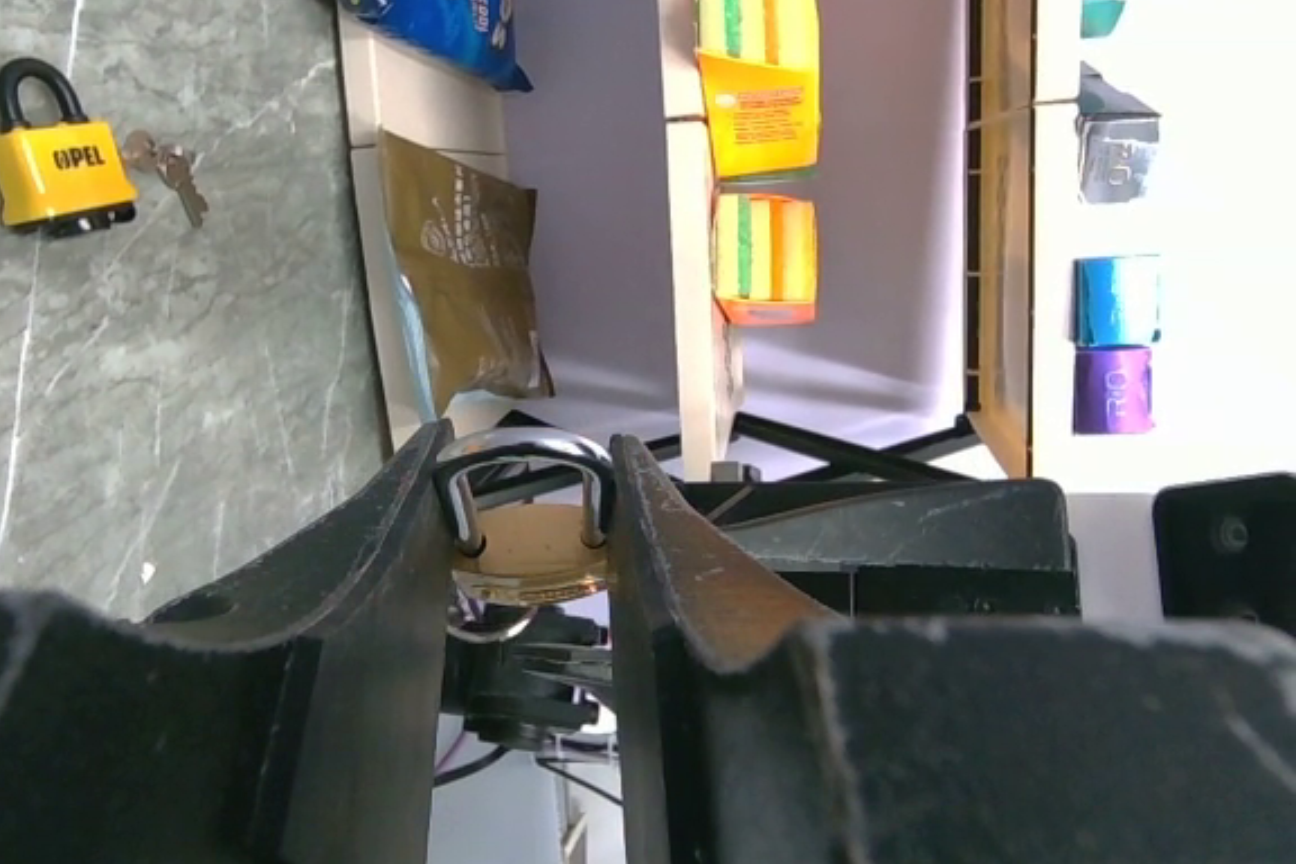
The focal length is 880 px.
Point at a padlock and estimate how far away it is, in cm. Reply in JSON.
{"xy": [64, 185], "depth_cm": 33.9}
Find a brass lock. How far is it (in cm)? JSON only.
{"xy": [538, 552], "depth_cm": 15.0}
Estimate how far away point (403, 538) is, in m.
0.096
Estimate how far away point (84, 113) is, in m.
0.363
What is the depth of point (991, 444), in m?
0.609
